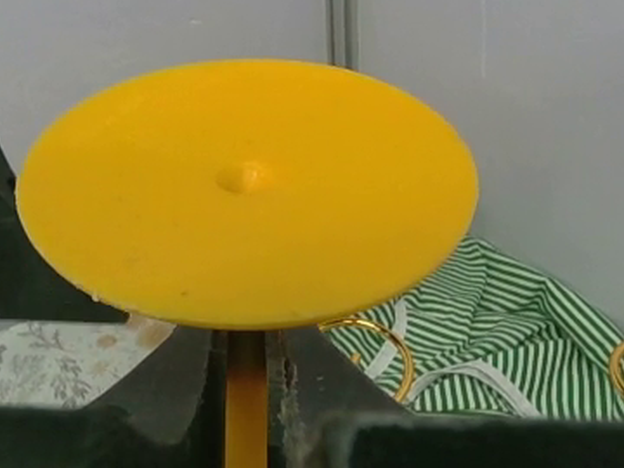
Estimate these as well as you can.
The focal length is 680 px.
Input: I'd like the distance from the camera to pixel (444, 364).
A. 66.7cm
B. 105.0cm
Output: A
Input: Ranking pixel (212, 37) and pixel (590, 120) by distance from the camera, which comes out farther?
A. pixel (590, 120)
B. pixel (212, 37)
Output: B
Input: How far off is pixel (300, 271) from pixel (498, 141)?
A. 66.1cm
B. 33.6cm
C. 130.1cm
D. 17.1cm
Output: A
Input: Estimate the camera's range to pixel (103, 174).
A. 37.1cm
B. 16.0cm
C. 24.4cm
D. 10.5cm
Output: D
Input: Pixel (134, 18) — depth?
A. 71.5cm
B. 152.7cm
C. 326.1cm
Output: A
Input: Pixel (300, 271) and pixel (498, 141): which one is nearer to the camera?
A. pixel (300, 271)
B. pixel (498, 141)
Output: A
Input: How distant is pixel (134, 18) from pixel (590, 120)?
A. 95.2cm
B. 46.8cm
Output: B
